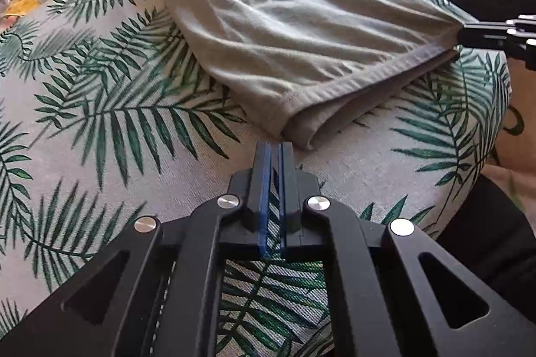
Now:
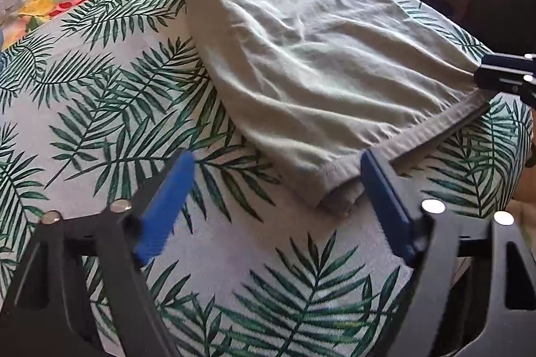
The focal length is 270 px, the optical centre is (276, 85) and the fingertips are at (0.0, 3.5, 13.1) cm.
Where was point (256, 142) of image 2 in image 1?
[222, 79]
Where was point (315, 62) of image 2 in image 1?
[280, 16]
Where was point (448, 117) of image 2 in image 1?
[415, 56]
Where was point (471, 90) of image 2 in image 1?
[439, 33]
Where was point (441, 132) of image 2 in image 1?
[408, 70]
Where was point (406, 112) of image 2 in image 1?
[371, 53]
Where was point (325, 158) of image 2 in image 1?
[287, 87]
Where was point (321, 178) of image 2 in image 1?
[284, 104]
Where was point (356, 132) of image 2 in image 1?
[318, 67]
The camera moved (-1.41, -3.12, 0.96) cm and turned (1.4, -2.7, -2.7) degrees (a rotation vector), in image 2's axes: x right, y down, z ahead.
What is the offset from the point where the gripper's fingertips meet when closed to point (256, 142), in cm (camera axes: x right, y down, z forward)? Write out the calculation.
Match in image 1: (222, 79)
Lens distortion: small
With the camera's turn undone = (222, 79) rotated by (-1.4, 2.7, 2.7) degrees = (235, 83)
Shift in y = 83 − 142 = -59 px
Pixels from centre = 83 − 85 = -2 px
Depth = (focal length × move down − pixels from centre × move ahead) / shift = (270 × (-3.12) − (-2) × 0.96) / (-59) = (-842.4 − (-1.92)) / (-59) = -840.48 / (-59) = 14.2 cm
Right of the camera = (x − centre x) × depth / focal length = (256 − 276) × 14.2 / 270 = -1.1 cm
Down from the camera = (y − centre y) × depth / focal length = (142 − 85) × 14.2 / 270 = 3.0 cm
Offset = (right, down, depth) − fingertips = (-1.1, 3.0, 14.2) − (0.0, 3.5, 13.1) = (-1.1, -0.5, 1.1) cm
Is that point where the fingertips would close? maybe
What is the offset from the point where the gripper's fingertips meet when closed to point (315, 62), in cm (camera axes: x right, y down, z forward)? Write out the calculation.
Match in image 1: (280, 16)
Lens distortion: small
With the camera's turn undone = (280, 16) rotated by (-1.4, 2.7, 2.7) degrees = (296, 23)
Shift in y = 23 − 62 = -39 px
Pixels from centre = 23 − 85 = -62 px
Depth = (focal length × move down − pixels from centre × move ahead) / shift = (270 × (-3.12) − (-62) × 0.96) / (-39) = (-842.4 − (-59.52)) / (-39) = -782.88 / (-39) = 20.1 cm
Right of the camera = (x − centre x) × depth / focal length = (315 − 276) × 20.1 / 270 = 2.9 cm
Down from the camera = (y − centre y) × depth / focal length = (62 − 85) × 20.1 / 270 = -1.7 cm
Offset = (right, down, depth) − fingertips = (2.9, -1.7, 20.1) − (0.0, 3.5, 13.1) = (2.9, -5.2, 7.0) cm
Is that point where the fingertips would close? no
